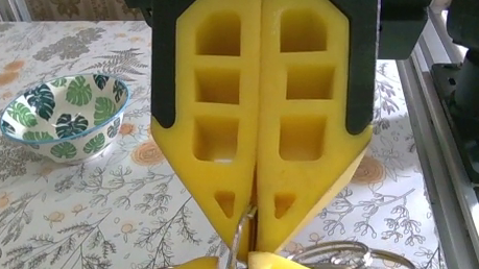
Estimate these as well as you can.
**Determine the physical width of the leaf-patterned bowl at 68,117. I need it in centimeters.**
About 12 cm

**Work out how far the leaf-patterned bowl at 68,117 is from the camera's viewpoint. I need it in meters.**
About 0.44 m

